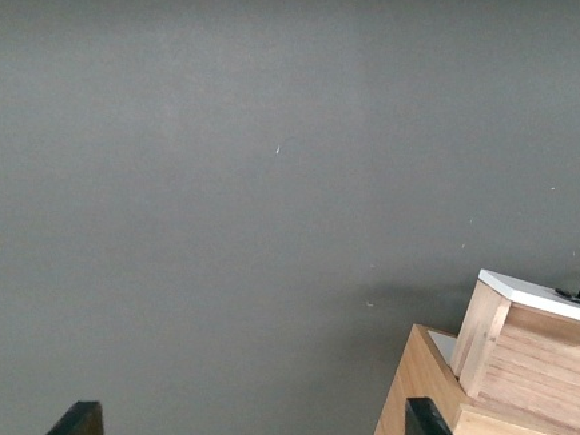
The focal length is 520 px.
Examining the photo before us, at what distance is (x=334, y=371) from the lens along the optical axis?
60.9 centimetres

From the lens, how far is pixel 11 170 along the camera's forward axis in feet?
1.97

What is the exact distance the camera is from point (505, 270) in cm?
58.4

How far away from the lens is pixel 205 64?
572 millimetres

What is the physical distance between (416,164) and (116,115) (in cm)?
33.8

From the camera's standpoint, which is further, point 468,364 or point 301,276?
point 301,276

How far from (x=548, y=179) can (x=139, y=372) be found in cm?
52.4

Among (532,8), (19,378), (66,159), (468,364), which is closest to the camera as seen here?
(468,364)

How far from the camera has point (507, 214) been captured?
57.6cm

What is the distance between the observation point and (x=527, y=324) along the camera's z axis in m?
0.47

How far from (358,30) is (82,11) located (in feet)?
0.99

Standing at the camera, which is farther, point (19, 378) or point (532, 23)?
point (19, 378)

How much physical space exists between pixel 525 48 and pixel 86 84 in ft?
1.57

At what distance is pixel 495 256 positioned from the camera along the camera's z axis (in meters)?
0.58

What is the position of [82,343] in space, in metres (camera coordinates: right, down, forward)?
(-0.253, 0.154, 0.621)

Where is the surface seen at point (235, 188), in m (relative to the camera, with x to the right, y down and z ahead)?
(-0.061, -0.032, 0.587)

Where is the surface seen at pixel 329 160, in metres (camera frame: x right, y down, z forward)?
(0.044, -0.063, 0.578)

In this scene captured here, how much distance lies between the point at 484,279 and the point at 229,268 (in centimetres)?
28.1

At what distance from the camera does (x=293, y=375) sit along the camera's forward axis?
61.2cm

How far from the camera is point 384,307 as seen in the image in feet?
1.96

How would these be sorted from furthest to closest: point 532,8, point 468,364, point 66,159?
point 66,159 > point 532,8 > point 468,364

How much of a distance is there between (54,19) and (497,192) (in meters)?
0.53
